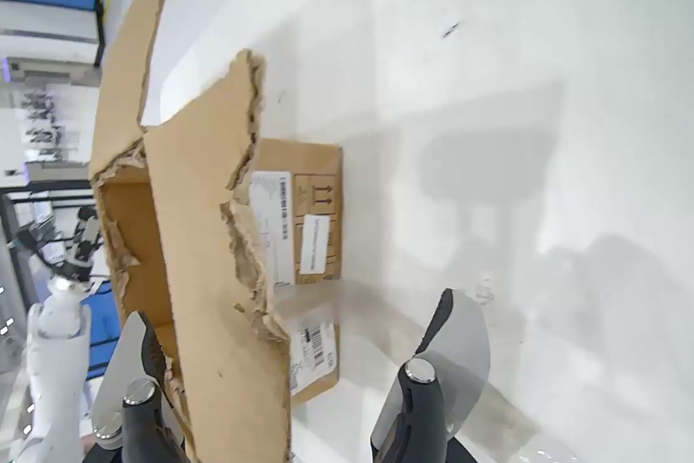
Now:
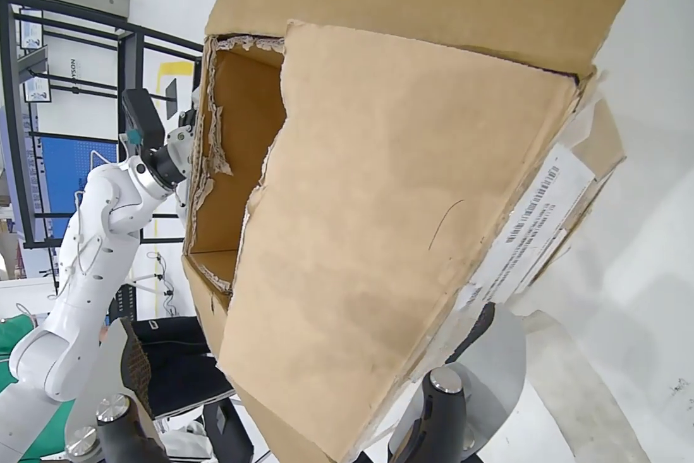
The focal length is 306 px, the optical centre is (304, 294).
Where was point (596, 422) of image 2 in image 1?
hidden
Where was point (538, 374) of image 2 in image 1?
[379, 333]
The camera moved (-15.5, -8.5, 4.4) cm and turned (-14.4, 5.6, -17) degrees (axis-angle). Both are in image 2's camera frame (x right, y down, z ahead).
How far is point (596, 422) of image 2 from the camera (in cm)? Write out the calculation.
Same point in image 1: hidden, so can't triangulate
Depth: about 21.0 cm
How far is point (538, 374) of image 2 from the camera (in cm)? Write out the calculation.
Same point in image 1: (379, 333)
Lens distortion: too large to triangulate
Depth: about 23.7 cm
